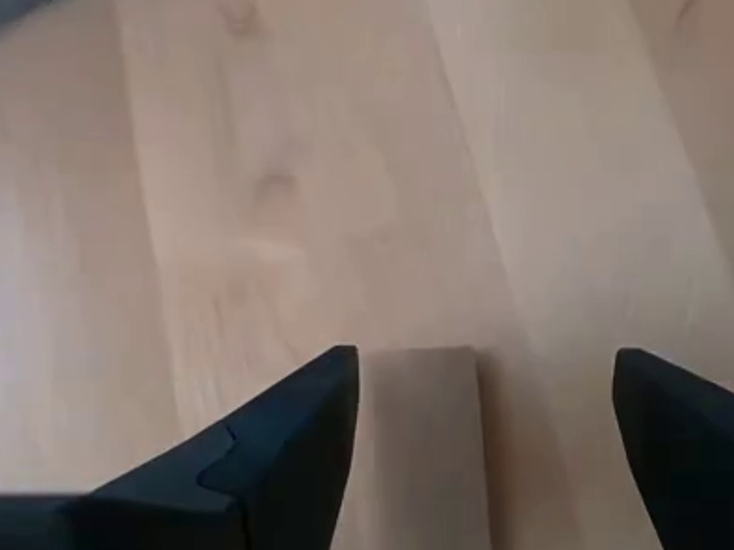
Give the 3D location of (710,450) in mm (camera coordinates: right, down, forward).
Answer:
(44, 23, 72)

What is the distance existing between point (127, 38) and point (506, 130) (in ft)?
0.41

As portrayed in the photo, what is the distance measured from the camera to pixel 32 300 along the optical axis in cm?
19.3

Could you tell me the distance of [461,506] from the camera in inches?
5.30

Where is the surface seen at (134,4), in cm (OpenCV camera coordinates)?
(-7.1, -8.4, 19.5)

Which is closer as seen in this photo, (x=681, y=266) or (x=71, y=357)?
(x=681, y=266)

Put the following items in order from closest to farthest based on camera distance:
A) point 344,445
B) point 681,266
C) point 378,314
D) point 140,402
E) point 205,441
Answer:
1. point 205,441
2. point 344,445
3. point 681,266
4. point 378,314
5. point 140,402

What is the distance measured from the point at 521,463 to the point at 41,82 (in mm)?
188

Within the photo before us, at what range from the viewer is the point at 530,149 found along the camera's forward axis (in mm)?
140

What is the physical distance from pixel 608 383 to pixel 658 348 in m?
0.01

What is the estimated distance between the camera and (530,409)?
13.2 centimetres

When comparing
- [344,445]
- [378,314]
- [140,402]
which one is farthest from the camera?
[140,402]

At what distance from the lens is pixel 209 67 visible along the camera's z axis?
180 mm

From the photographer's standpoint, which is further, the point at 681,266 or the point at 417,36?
the point at 417,36

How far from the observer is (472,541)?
13.3 cm

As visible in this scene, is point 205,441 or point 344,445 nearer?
point 205,441

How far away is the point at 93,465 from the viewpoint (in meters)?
0.18

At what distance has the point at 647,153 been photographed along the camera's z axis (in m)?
0.13

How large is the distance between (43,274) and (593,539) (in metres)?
0.17

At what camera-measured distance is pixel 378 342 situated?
5.83 inches

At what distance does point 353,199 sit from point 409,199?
0.01m

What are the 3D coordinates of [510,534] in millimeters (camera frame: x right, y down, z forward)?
(32, 57, 130)

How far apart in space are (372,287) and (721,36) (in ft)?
0.33
